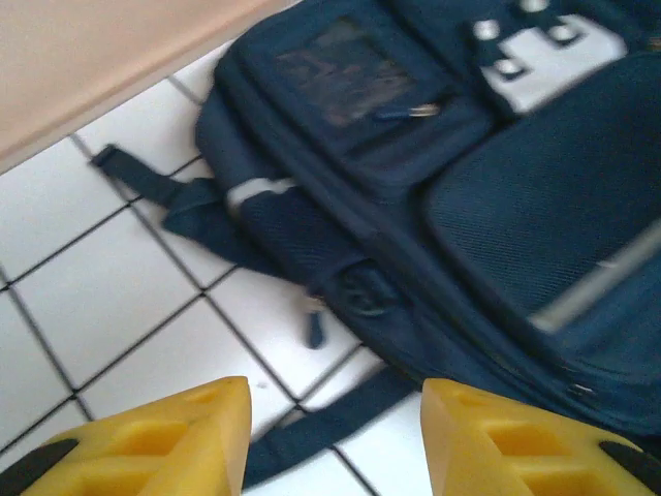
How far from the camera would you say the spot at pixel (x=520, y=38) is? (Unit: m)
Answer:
About 0.310m
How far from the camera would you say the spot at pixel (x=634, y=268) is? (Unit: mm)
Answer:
About 217mm
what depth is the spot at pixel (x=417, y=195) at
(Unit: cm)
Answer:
About 25.4cm
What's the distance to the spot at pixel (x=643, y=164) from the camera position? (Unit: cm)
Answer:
About 25.3cm
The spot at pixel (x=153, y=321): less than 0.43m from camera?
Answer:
Yes
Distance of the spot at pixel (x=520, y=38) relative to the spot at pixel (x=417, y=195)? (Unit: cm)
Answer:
About 16.7cm
